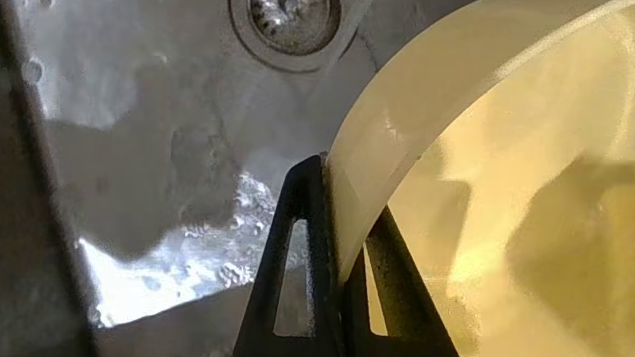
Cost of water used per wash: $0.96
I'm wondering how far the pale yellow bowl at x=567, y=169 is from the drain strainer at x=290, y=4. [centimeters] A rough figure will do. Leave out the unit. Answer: 36
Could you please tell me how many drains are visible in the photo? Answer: There is one drain visible.
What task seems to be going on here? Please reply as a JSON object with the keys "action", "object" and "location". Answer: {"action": "holding", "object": "yellow container", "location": "over a metal sink"}
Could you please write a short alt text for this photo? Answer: Gripper holding a yellow container over a sink
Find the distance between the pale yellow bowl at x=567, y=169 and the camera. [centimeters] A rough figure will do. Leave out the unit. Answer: 17
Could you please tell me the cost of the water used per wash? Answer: The water used per wash costs $0.96.
